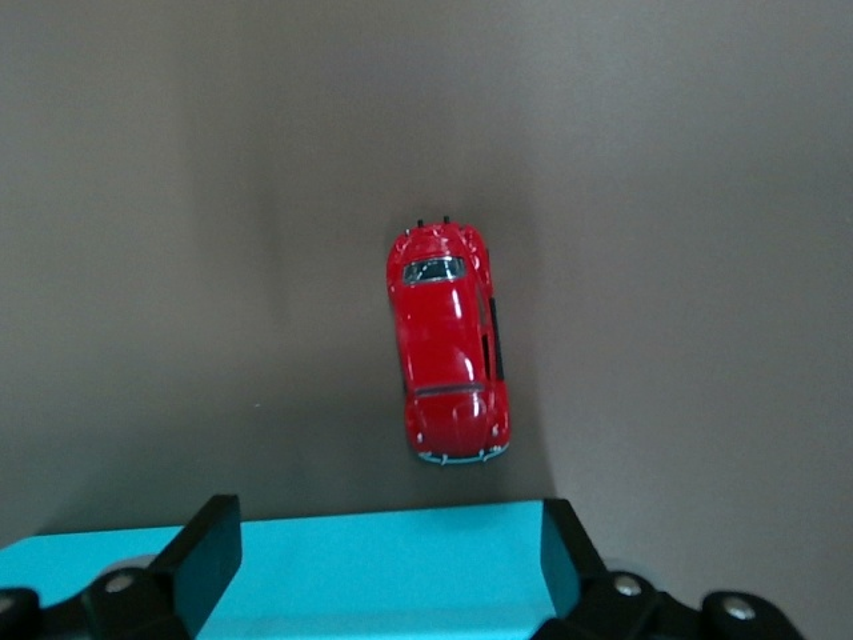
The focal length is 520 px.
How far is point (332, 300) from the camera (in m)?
0.223
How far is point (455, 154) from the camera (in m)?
0.210
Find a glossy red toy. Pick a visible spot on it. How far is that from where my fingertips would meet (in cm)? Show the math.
Where the fingertips would meet: at (395, 509), depth ≈ 16.4 cm
Glossy red toy: at (440, 274), depth ≈ 18.8 cm
Forward = object depth - fingertip depth = 18.8 - 16.4 = 2.4 cm
Right of the fingertips ≈ 1.5 cm
Down from the fingertips ≈ -7.7 cm
Total distance = √(forward² + right² + down²) = √(2.4² + 1.5² + (-7.7)²) = 8.2 cm
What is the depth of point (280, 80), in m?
0.214
